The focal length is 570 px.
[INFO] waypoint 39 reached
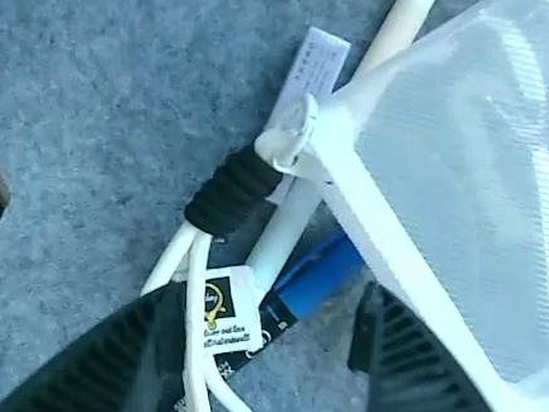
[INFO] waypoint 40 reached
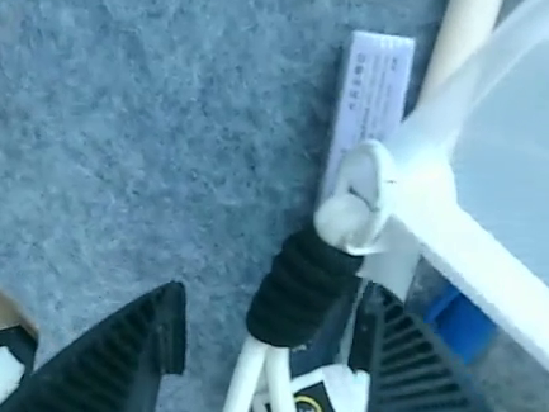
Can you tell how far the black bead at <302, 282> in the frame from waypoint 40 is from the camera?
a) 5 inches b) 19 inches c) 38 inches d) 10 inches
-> a)
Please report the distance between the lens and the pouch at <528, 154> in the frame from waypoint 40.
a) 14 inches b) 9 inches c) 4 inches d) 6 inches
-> d)
